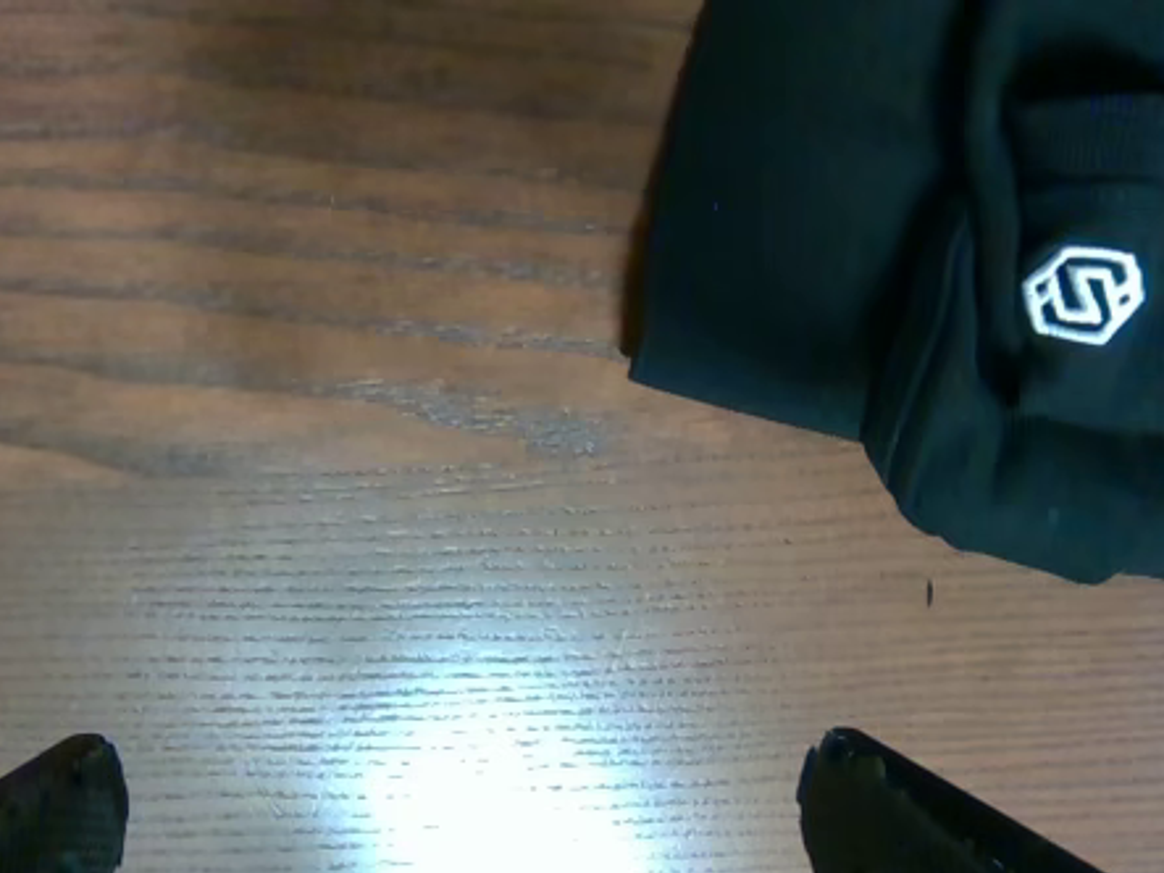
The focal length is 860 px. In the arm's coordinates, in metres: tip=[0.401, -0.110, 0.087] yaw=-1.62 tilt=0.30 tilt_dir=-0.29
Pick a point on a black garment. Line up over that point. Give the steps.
Black garment: at (923, 143)
Spot straight below the gripper: (430, 553)
Offset right in the picture ≈ 0.100 m
Offset up in the picture ≈ 0.088 m
Picture right, in the arm's axes = (cos(yaw), sin(yaw)) = (cos(-1.62), sin(-1.62)) = (-0.049, -0.999)
Picture up, in the arm's axes = (-sin(yaw), cos(yaw)) = (0.999, -0.049)
Move = offset right × picture right + offset up × picture up = 0.100 × (-0.049, -0.999) + 0.088 × (0.999, -0.049) = (0.083, -0.104) m
Goal = tip + move = (0.401, -0.110) + (0.083, -0.104) = (0.484, -0.214) m
Length of the move = √(0.083² + (-0.104)²) = 0.133 m
Lined up to begin with (within 0.02 m)? 0.133 ≥ 0.02, so no
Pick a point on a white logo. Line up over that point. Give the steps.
White logo: at (1081, 290)
Spot straight below the gripper: (430, 553)
Offset right in the picture ≈ 0.113 m
Offset up in the picture ≈ 0.058 m
Picture right, in the arm's axes = (cos(yaw), sin(yaw)) = (cos(-1.62), sin(-1.62)) = (-0.049, -0.999)
Picture up, in the arm's axes = (-sin(yaw), cos(yaw)) = (0.999, -0.049)
Move = offset right × picture right + offset up × picture up = 0.113 × (-0.049, -0.999) + 0.058 × (0.999, -0.049) = (0.052, -0.116) m
Goal = tip + move = (0.401, -0.110) + (0.052, -0.116) = (0.453, -0.226) m
Length of the move = √(0.052² + (-0.116)²) = 0.127 m
Lined up to begin with (within 0.02 m)? 0.127 ≥ 0.02, so no
